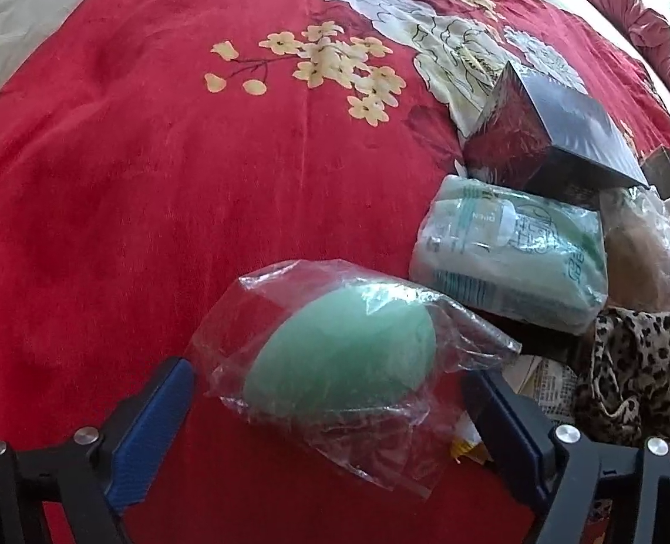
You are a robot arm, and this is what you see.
Question: In three-dimensional space, how far apart are the black box at (556, 131) and the red blanket at (110, 177)?
A) 0.058 m
B) 0.348 m
C) 0.105 m
D) 0.191 m
Answer: D)

Question: In three-dimensional space, how far apart are the surface at (98, 196) and the surface at (248, 240)?
A) 0.066 m
B) 0.046 m
Answer: A)

Question: In three-dimensional space, how far apart are the surface at (528, 6) and the surface at (238, 514)?
A) 0.631 m
B) 1.039 m
Answer: A)

